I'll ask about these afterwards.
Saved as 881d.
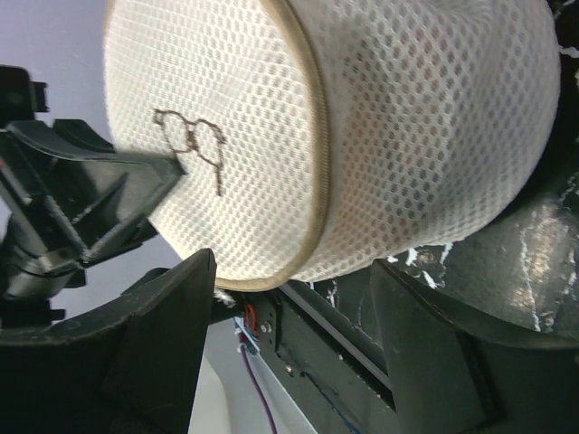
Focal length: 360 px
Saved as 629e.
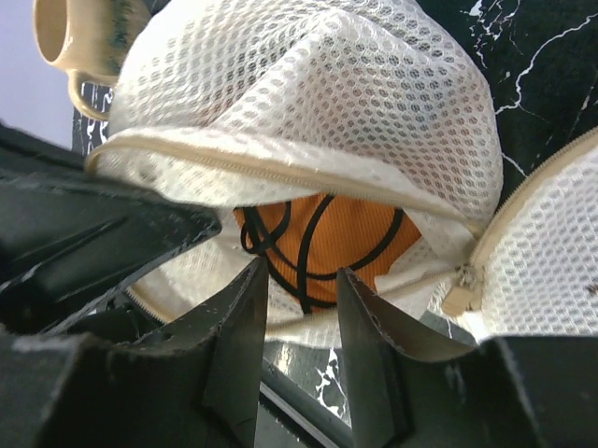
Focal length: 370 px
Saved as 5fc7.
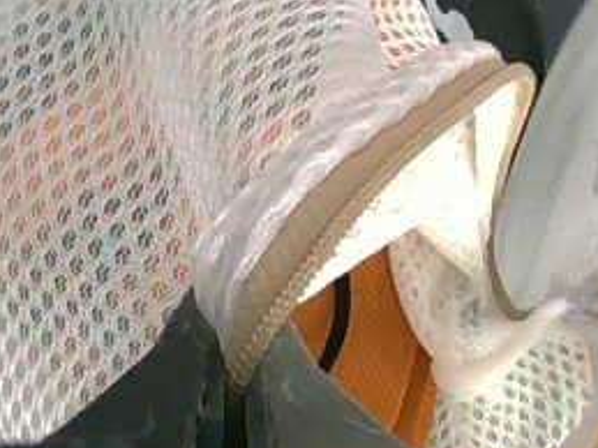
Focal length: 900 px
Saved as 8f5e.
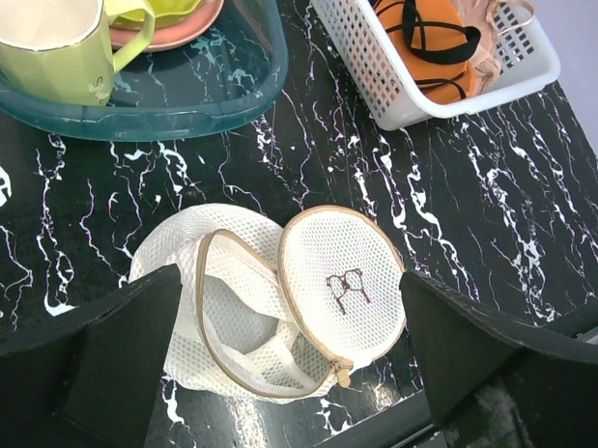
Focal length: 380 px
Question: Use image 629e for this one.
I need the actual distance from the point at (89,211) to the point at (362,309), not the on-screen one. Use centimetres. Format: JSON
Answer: {"result_cm": 9.1}

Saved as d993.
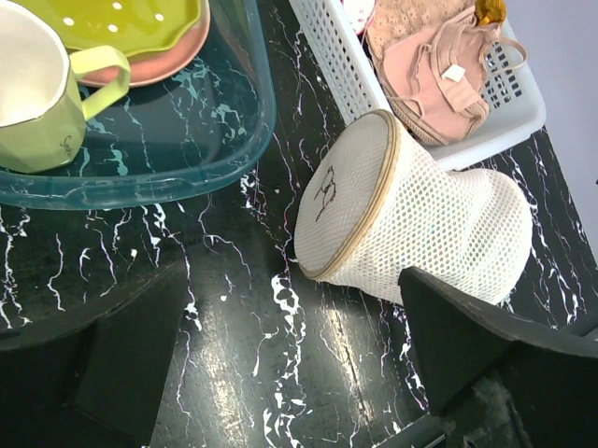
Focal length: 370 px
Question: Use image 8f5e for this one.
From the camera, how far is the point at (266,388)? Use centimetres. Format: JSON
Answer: {"result_cm": 26.6}

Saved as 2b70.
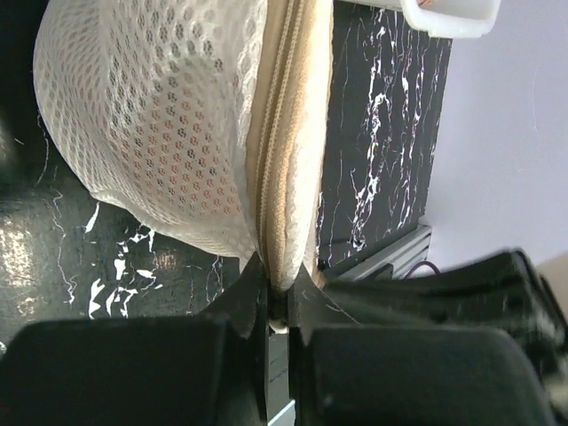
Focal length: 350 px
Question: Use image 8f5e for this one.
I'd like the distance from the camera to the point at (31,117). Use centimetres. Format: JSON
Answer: {"result_cm": 25.9}

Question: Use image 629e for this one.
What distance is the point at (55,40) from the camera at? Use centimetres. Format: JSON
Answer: {"result_cm": 35.6}

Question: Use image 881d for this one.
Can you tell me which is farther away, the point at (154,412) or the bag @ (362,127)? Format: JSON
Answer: {"result": "bag @ (362,127)"}

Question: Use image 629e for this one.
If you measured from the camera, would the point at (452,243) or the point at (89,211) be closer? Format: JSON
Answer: {"result": "point at (89,211)"}

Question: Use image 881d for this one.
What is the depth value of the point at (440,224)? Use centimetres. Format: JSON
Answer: {"result_cm": 15.9}

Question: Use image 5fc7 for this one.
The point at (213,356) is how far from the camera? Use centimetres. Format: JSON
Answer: {"result_cm": 11.0}

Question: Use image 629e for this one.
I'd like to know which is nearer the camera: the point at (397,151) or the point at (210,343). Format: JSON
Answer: {"result": "point at (210,343)"}

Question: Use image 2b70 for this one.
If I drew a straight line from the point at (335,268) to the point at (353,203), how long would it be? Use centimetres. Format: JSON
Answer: {"result_cm": 8.9}

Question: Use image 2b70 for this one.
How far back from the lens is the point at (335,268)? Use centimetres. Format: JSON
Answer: {"result_cm": 45.8}

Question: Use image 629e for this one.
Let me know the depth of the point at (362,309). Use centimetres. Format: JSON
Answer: {"result_cm": 9.7}

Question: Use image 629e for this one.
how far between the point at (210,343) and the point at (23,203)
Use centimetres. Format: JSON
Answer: {"result_cm": 7.9}

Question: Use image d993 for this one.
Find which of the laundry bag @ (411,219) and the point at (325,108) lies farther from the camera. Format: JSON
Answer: {"result": "point at (325,108)"}

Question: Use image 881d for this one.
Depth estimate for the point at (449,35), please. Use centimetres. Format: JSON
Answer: {"result_cm": 11.8}

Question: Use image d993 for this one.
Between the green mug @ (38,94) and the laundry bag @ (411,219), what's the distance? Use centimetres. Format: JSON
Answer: {"result_cm": 25.6}

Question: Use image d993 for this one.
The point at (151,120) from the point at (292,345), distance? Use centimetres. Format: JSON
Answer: {"result_cm": 26.1}

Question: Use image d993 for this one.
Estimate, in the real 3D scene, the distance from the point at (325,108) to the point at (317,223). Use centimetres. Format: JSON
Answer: {"result_cm": 19.6}

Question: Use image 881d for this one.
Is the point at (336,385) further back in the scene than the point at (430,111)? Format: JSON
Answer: {"result": true}

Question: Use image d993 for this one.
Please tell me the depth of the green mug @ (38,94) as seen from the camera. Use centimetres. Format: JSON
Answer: {"result_cm": 21.3}

